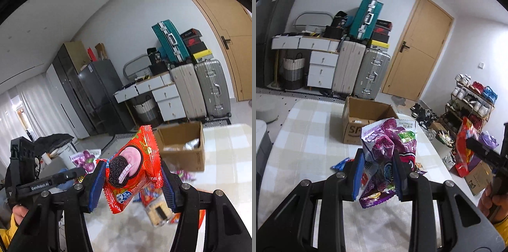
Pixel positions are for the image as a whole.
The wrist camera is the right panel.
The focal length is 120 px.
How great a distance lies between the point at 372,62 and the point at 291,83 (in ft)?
4.04

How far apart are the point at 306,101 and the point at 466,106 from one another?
7.001 ft

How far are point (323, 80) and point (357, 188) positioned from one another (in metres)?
1.76

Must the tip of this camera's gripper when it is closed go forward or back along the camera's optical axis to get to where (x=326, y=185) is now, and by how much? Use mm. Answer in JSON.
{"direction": "back", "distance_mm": 63}

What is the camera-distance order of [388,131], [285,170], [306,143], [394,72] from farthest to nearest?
[394,72] → [306,143] → [285,170] → [388,131]

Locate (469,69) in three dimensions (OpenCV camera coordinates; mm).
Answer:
(1674, -1036, 1621)

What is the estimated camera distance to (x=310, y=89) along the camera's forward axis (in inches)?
59.93

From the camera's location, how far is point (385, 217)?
0.28m

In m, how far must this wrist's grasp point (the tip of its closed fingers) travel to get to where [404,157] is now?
0.03

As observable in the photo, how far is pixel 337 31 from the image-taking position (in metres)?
1.12

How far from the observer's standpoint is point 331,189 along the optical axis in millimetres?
66

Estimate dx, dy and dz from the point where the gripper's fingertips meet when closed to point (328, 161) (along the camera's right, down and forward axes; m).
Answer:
(-0.172, 0.089, 0.226)

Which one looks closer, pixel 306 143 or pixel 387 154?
pixel 387 154

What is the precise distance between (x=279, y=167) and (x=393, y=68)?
235.4 cm

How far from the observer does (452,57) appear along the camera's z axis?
197.1cm

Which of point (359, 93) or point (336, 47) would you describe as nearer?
point (336, 47)

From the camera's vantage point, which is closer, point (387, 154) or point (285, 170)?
point (387, 154)

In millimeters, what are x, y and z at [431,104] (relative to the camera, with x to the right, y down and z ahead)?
(1142, -497, 2563)

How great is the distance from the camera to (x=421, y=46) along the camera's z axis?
1.97 metres

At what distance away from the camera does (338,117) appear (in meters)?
0.55

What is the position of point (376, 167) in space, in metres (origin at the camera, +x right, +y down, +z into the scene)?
(-0.006, 0.044, 0.125)

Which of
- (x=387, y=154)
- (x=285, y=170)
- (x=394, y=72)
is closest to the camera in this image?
(x=387, y=154)

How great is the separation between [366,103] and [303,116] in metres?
0.31

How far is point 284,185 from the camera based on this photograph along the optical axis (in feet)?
0.74

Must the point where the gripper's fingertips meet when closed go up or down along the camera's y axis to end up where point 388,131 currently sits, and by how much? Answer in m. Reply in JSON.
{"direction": "up", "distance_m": 0.024}

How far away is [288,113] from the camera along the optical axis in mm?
1026

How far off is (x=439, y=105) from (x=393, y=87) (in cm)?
107.9
